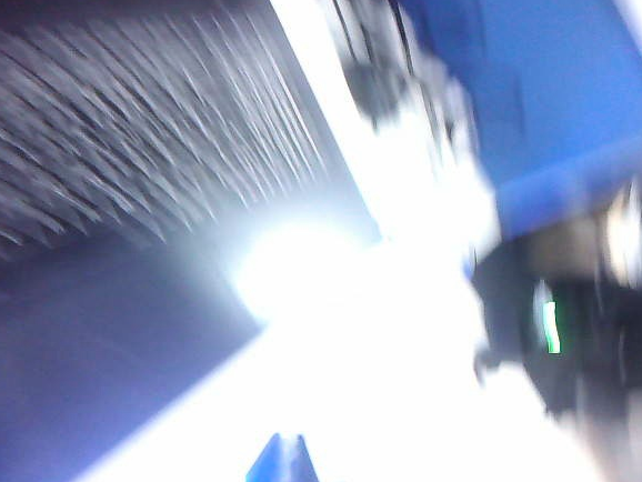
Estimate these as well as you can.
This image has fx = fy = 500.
The spot at x=389, y=262 sits 50.9 centimetres from the camera.
The estimated distance from the spot at x=344, y=447 to the spot at x=440, y=27 is 52.9 centimetres.
From the camera's viewpoint, the closer of the spot at x=440, y=27 and the spot at x=394, y=164 is the spot at x=394, y=164.
The direct distance between the spot at x=389, y=262 and the spot at x=394, y=164 works out to 10.1 centimetres.
The spot at x=420, y=17 appears at a camera distance of 66.6 centimetres.
Comparing the spot at x=62, y=189 with the spot at x=201, y=51, the object at greater depth is the spot at x=201, y=51.
The camera's distance to the spot at x=344, y=447 comes out to 40.5 centimetres.
The spot at x=62, y=189 lies at a distance from the spot at x=420, y=17 of about 55.8 centimetres.
